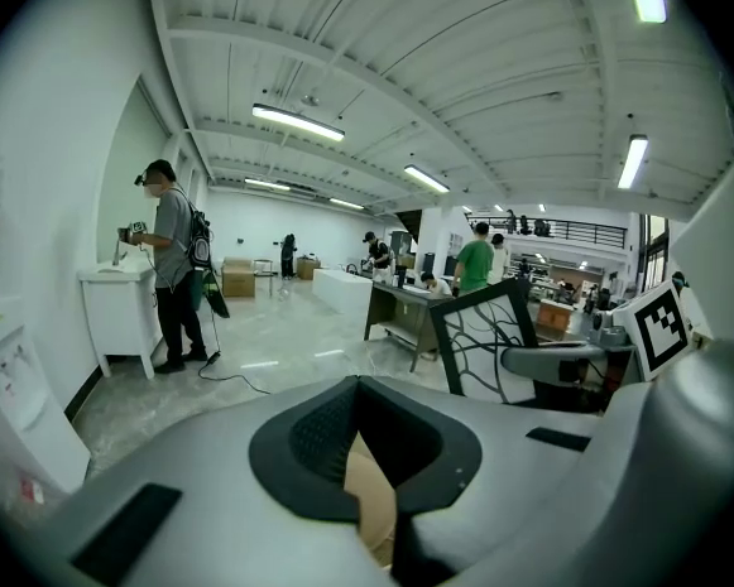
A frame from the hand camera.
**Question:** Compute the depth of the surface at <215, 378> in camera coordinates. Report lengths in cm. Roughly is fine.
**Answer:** I'd estimate 116 centimeters.

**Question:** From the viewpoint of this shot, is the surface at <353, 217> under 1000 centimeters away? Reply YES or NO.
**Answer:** YES

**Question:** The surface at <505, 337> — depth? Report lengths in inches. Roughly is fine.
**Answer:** 7 inches, roughly.

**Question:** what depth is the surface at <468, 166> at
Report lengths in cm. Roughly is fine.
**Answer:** 284 centimeters or so.

